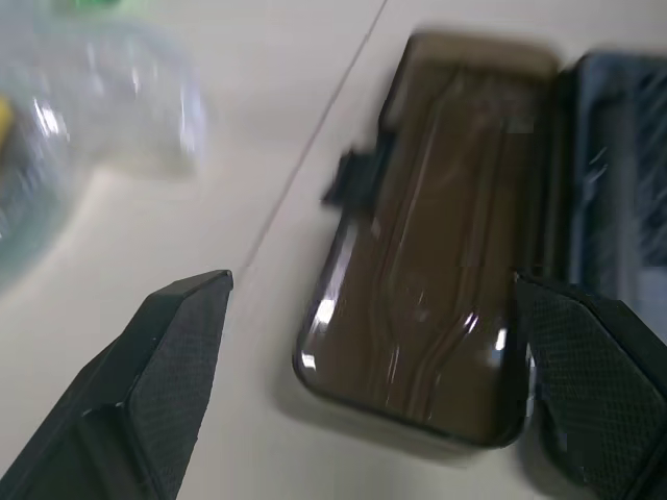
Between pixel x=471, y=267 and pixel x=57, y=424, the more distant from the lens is pixel x=471, y=267.
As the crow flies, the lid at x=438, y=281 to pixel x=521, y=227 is 0.044m.
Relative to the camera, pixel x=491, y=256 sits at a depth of 0.170m.
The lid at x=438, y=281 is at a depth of 0.168m.
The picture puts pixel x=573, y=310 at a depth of 0.078m.
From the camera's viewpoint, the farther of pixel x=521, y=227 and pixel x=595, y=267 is pixel x=521, y=227.
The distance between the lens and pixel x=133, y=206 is 0.216m.
